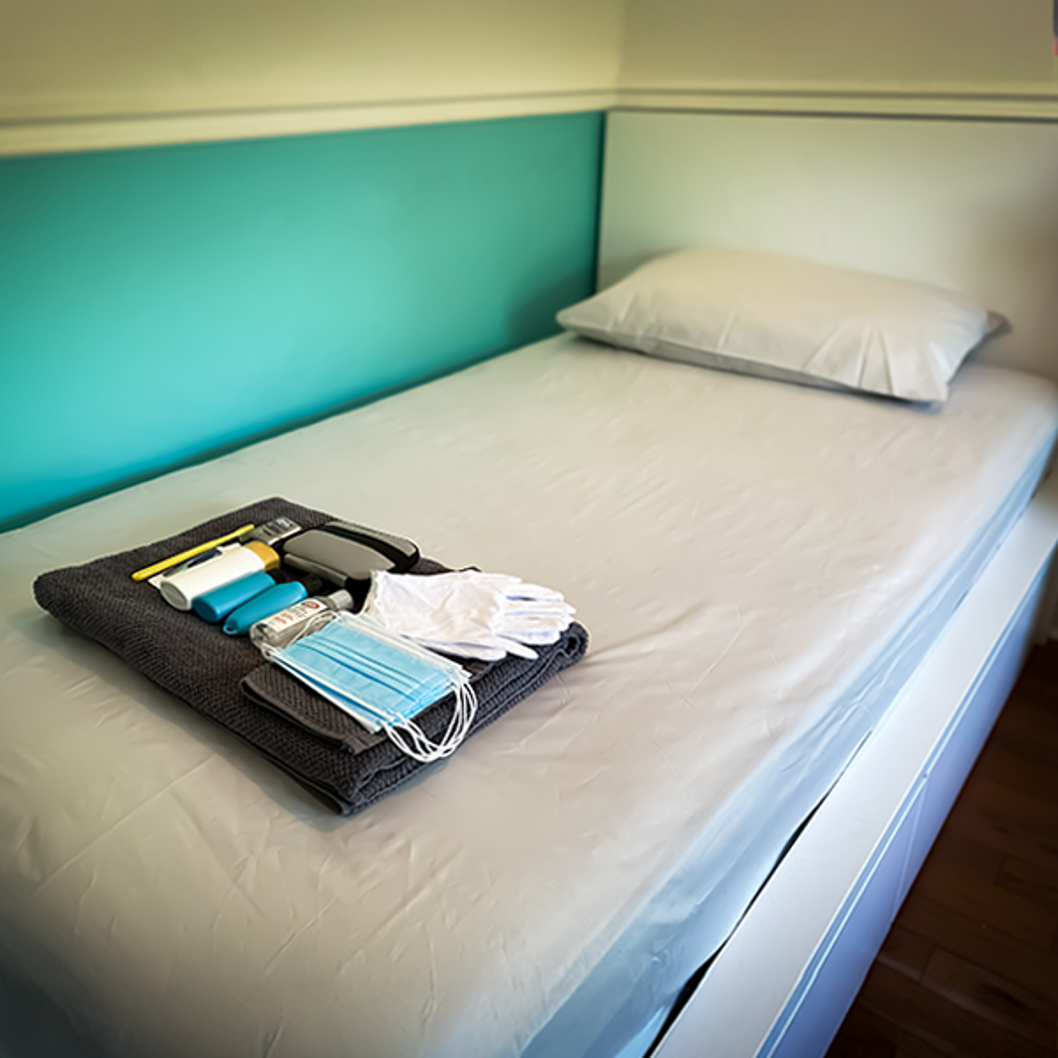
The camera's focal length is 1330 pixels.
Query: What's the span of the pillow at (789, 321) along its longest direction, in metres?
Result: 0.690
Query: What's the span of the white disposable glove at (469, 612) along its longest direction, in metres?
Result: 0.209
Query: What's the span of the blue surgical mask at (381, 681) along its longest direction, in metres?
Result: 0.183
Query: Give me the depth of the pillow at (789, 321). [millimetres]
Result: 2121
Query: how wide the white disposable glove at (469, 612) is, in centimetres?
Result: 8.9
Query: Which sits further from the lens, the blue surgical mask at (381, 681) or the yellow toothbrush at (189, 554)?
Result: yellow toothbrush
